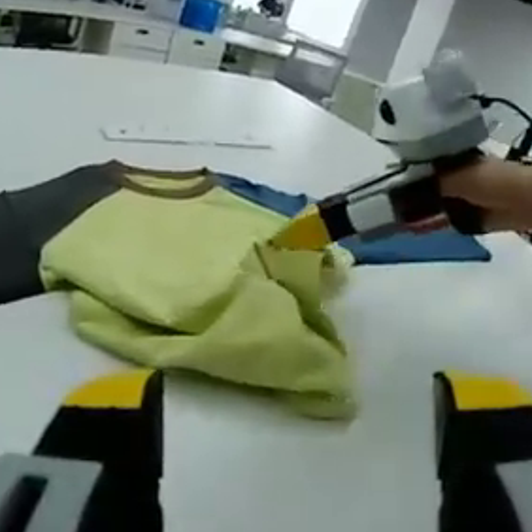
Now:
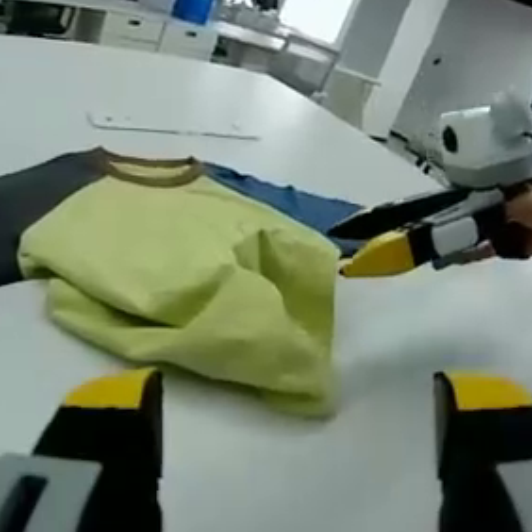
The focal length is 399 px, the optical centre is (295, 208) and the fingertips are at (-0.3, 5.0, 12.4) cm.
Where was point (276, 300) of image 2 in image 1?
[291, 307]
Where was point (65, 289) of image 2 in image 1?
[87, 301]
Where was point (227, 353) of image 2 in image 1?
[245, 358]
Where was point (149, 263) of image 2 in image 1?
[168, 273]
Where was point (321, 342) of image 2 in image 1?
[336, 345]
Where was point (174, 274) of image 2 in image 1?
[192, 284]
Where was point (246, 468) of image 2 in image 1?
[261, 470]
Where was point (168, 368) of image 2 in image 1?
[187, 374]
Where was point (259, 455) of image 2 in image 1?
[275, 457]
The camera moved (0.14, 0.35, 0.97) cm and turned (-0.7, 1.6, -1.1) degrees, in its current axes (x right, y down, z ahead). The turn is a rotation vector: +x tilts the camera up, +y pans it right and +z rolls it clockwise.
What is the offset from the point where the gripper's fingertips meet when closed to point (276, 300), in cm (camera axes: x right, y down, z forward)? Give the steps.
Match in image 1: (291, 307)
Lens distortion: small
With the camera's turn undone = (291, 307) rotated by (0.7, -1.6, 1.1) degrees = (278, 302)
Disparity in x = 278 - 276 = 2 px, too small to triangulate
Depth: about 23.0 cm
Right of the camera = (x - centre x) * depth / focal length = (276 - 295) * 23.0 / 399 = -1.1 cm
Down from the camera = (y - centre y) * depth / focal length = (300 - 208) * 23.0 / 399 = 5.3 cm
Offset = (right, down, depth) - fingertips = (-1.1, 5.3, 23.0) - (-0.3, 5.0, 12.4) = (-0.8, 0.3, 10.6) cm
Would closing now pinch that exact spot? no
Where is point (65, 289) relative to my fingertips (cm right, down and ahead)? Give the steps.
Match in image 1: (87, 301)
Lens distortion: too large to triangulate
Depth: about 22.7 cm
Right of the camera: about -15.1 cm
Down from the camera: about 5.4 cm
Offset = (right, down, depth) - fingertips = (-15.1, 5.4, 22.7) - (-0.3, 5.0, 12.4) = (-14.8, 0.4, 10.3) cm
Would closing now pinch that exact spot? no
